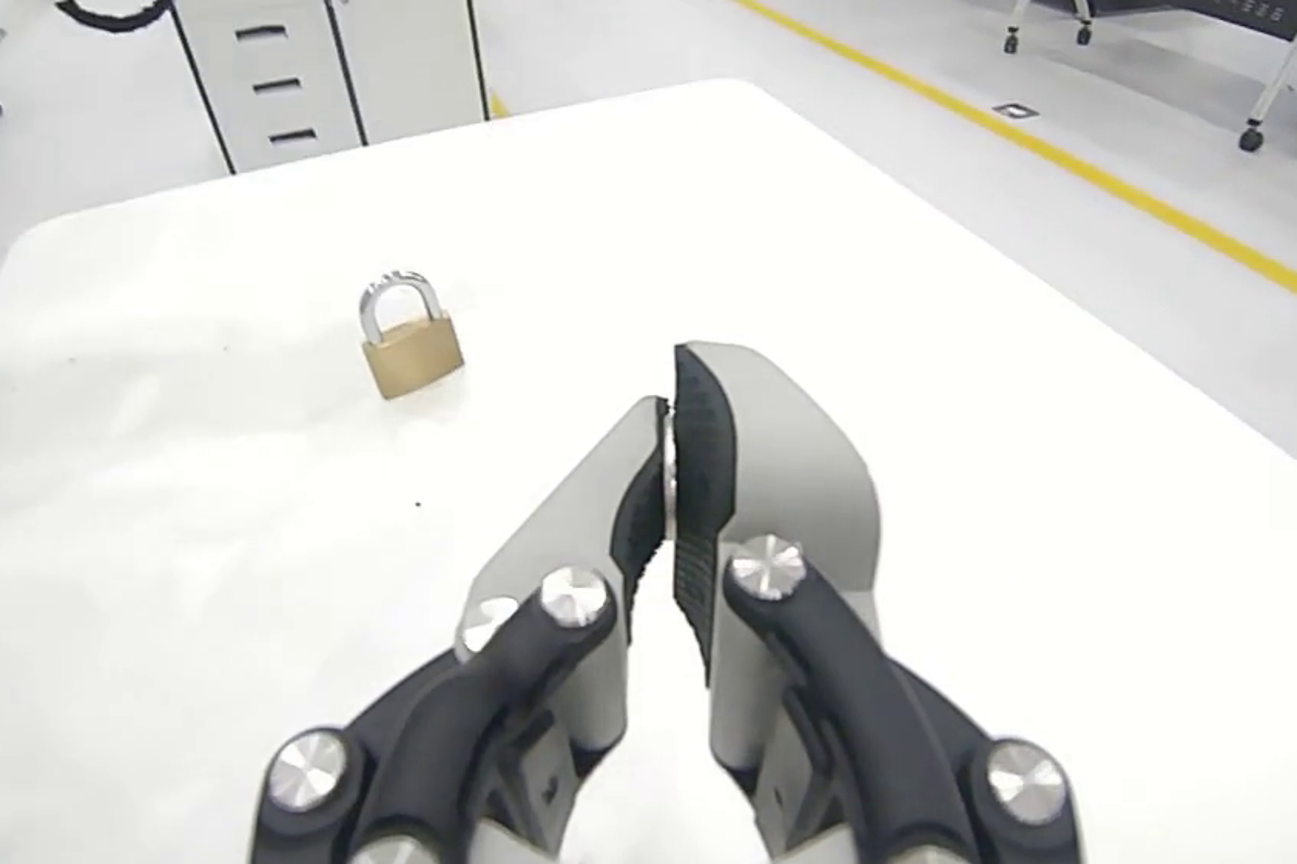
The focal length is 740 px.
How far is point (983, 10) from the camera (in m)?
3.203
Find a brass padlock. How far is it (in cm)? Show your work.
Location: (412, 355)
Endpoints: (364, 346), (447, 315)
Size in the image = sqrt((447 - 364)^2 + (346 - 315)^2) = 89 px
Physical size ≈ 4.2 cm
Distance = focal length * physical size / size in the image = 740 * 4.2 / 89 = 34.9 cm
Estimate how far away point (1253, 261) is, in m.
1.637
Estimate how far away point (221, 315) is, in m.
0.438
